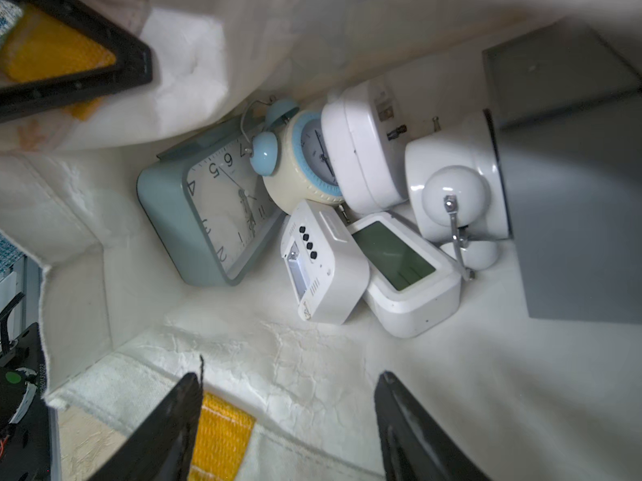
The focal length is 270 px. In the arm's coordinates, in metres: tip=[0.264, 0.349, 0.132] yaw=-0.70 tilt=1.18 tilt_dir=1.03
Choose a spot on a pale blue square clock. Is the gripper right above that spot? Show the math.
Pale blue square clock: pixel (216, 216)
Going straight down, the gripper lands at: (338, 421)
Error right in the picture: about -0.061 m
Error up in the picture: about 0.108 m
Picture right, in the arm's axes = (cos(yaw), sin(yaw)) = (cos(-0.70), sin(-0.70)) = (0.765, -0.644)
Picture up, in the arm's axes = (-sin(yaw), cos(yaw)) = (0.644, 0.765)
Move = error right * picture right + error up * picture up = -0.061 * (0.765, -0.644) + 0.108 * (0.644, 0.765) = (0.023, 0.122) m
Target = tip + move = (0.264, 0.349) + (0.023, 0.122) = (0.287, 0.471) m
Length of the move = sqrt(0.023^2 + 0.122^2) = 0.124 m
Lined up (within 0.02 m)? 0.124 >= 0.02, so no
